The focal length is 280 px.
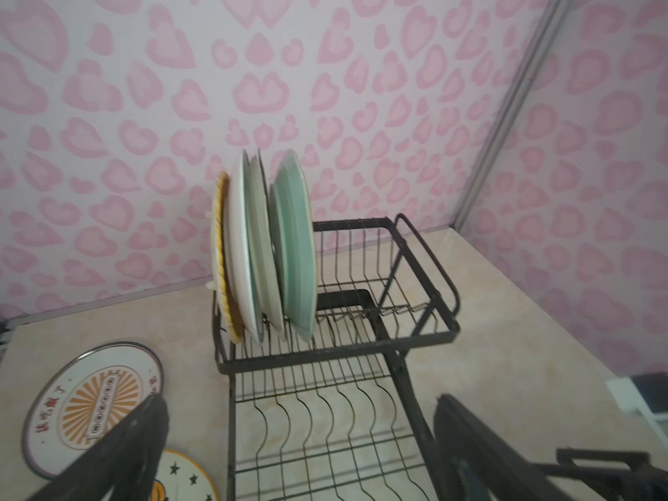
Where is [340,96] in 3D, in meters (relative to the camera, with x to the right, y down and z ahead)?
(0.009, -0.284, 0.556)

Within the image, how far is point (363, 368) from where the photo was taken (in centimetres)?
54.1

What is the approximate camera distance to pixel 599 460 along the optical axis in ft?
1.178

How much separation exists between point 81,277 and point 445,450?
2.360 ft

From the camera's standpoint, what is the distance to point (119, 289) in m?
0.587

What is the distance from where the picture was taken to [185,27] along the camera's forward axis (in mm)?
392

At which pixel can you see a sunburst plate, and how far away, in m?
[89,399], 0.420 m

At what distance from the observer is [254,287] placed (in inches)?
8.87

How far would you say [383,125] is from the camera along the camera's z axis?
2.090 feet

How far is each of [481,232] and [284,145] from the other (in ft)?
2.122

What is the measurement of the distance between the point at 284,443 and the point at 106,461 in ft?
1.435

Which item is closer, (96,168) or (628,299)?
(96,168)

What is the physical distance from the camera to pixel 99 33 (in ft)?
1.151

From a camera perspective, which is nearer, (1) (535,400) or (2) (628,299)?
(1) (535,400)

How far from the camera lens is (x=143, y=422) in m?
0.074

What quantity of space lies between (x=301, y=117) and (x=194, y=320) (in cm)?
44.7

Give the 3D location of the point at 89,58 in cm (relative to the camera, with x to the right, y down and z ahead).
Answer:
(-35.3, -26.0, 35.9)

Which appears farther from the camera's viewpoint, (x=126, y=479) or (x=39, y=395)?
(x=39, y=395)
